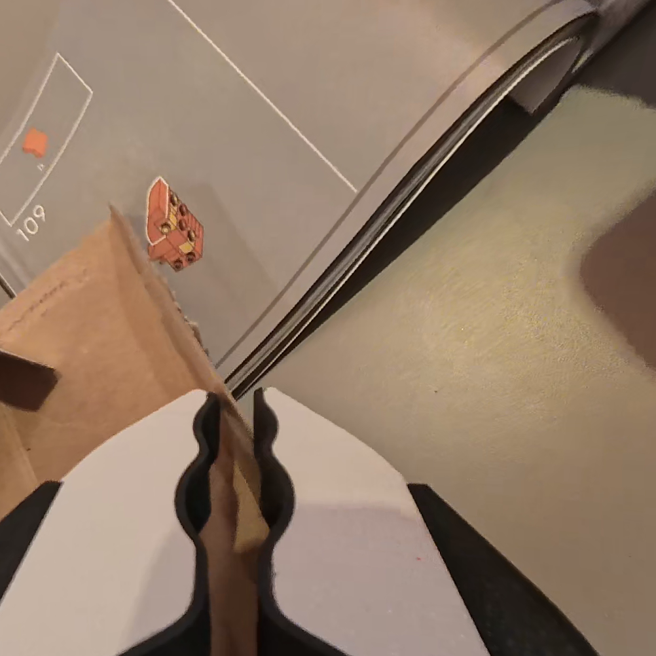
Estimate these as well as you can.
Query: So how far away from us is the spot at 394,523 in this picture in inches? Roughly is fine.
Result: 3in.
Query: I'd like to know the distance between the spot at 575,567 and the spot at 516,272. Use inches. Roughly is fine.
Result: 3in.
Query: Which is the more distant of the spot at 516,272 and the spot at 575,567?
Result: The spot at 516,272.
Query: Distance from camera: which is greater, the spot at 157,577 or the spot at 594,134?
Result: The spot at 594,134.
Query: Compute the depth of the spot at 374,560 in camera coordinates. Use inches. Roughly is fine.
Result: 3in.
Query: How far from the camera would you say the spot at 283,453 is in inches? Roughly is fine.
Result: 4in.
